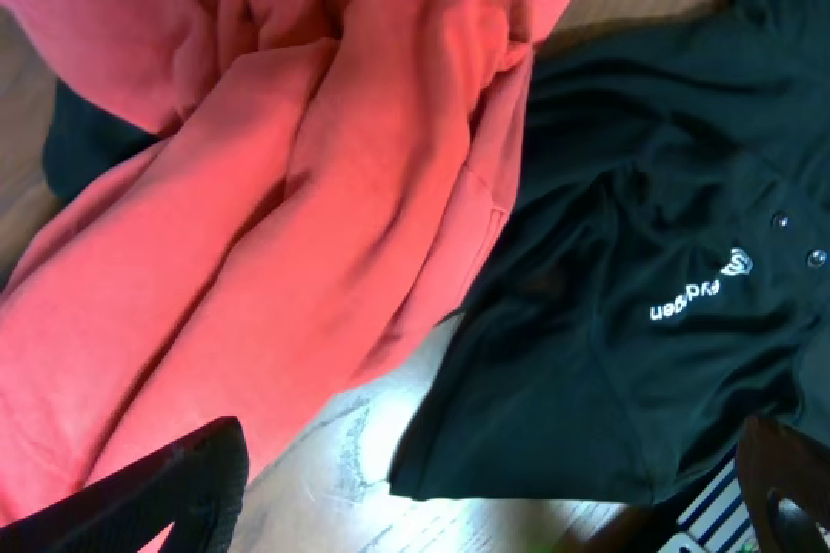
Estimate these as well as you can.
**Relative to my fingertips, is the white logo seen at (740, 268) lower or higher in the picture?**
Higher.

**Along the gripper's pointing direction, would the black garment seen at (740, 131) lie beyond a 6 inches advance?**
Yes.

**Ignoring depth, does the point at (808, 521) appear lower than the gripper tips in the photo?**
Yes.

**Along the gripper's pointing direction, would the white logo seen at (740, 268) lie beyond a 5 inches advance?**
Yes.

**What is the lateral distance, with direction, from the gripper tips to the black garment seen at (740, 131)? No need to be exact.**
Right by 0.15 meters.

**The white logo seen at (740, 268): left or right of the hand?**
Right.

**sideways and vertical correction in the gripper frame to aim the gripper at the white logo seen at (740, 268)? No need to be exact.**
Right by 0.16 meters and down by 0.06 meters.

